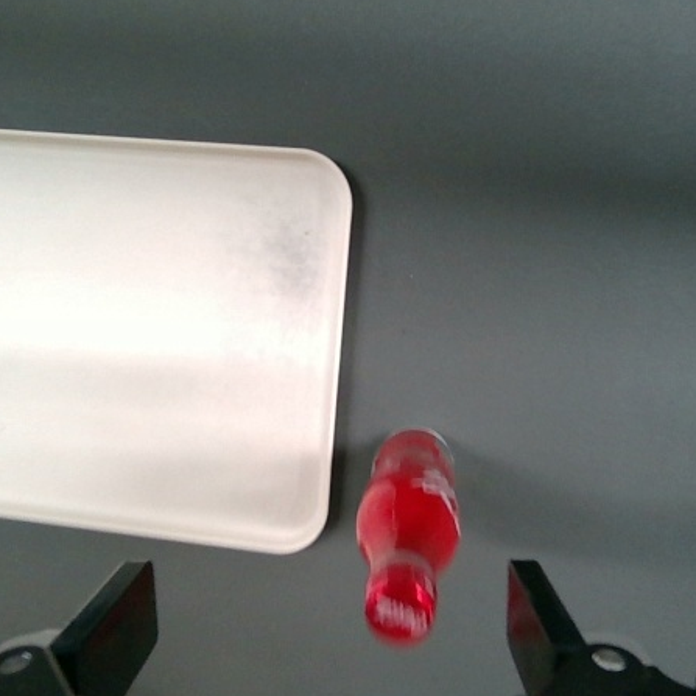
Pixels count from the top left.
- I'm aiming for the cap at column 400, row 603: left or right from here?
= right
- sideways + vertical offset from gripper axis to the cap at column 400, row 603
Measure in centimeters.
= 2.4 to the right, then 4.4 down
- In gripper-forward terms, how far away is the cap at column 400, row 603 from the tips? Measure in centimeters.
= 6.5
